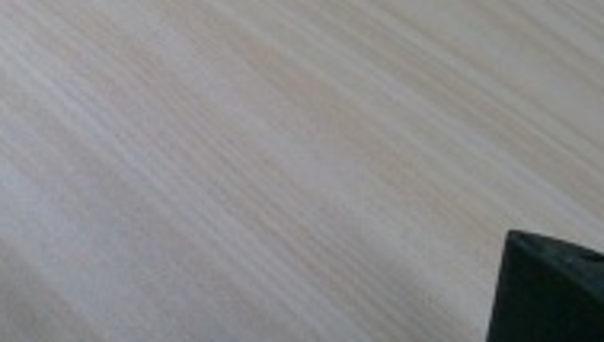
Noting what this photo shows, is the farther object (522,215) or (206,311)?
(522,215)

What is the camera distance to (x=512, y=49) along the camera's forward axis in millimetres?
205

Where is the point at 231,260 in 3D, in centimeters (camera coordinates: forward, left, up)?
(14.3, 1.5, -1.8)

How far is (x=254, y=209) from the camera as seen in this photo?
15.1 cm

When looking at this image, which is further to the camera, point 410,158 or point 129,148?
point 410,158

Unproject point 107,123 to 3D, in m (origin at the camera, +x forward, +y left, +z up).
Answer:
(0.151, 0.043, 0.011)

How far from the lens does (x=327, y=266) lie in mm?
149

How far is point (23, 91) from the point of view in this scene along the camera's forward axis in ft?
0.488

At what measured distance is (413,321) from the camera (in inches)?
5.85

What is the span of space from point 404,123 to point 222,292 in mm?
66

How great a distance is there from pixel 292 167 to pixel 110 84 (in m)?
0.046

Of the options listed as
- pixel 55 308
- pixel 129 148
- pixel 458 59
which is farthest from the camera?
pixel 458 59

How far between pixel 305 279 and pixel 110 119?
2.18 inches

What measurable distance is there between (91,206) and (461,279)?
0.265 feet

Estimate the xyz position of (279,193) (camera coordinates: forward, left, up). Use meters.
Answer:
(0.155, 0.005, -0.005)

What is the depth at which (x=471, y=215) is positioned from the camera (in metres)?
0.169

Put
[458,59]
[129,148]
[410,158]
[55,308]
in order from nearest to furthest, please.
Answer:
[55,308]
[129,148]
[410,158]
[458,59]

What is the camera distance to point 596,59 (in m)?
0.213

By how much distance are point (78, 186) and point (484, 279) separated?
3.52 inches

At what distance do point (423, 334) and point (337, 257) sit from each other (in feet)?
0.075

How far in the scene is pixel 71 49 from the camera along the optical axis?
159 mm

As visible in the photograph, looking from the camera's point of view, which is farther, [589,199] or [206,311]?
[589,199]

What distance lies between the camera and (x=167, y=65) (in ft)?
0.542
